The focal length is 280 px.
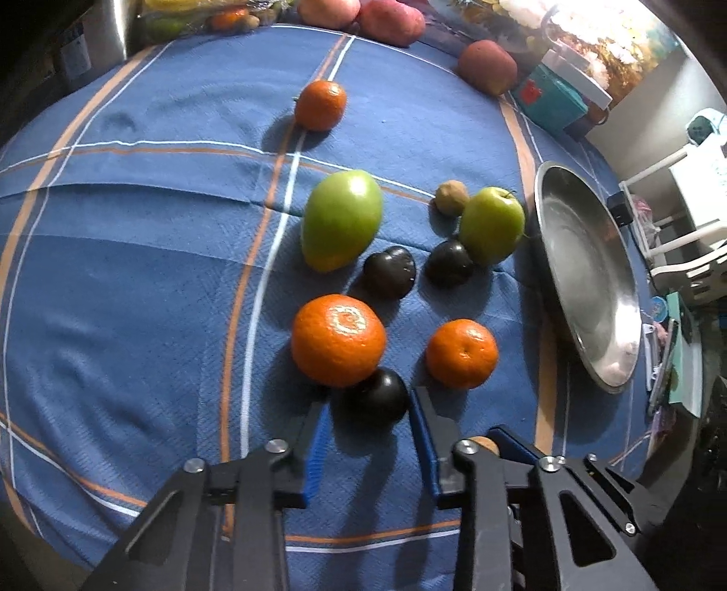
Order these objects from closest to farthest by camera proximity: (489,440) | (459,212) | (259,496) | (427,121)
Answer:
(259,496)
(489,440)
(459,212)
(427,121)

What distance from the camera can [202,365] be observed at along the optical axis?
11.1cm

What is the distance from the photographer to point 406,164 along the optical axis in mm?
168

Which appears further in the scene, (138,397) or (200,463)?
(138,397)

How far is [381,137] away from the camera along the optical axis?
0.167m

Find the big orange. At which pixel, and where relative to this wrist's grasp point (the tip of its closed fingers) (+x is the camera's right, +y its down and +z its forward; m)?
[339, 339], offset (-0.011, -0.027, -0.027)

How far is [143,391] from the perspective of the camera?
0.322 feet

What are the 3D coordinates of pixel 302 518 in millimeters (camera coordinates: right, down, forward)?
(-33, 98, 110)

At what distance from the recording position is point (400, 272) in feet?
0.433

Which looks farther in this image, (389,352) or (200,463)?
(389,352)

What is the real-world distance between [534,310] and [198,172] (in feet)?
0.797

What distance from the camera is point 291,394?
4.83 inches

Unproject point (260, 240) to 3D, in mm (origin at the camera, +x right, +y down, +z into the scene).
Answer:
(-54, -40, 129)

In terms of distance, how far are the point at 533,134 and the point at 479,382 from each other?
1.084ft

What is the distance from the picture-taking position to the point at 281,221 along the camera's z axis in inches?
5.30

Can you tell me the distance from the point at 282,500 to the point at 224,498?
1.8 centimetres

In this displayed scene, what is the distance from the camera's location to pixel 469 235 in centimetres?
14.9

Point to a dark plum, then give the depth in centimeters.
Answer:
(377, 396), 11.7 centimeters
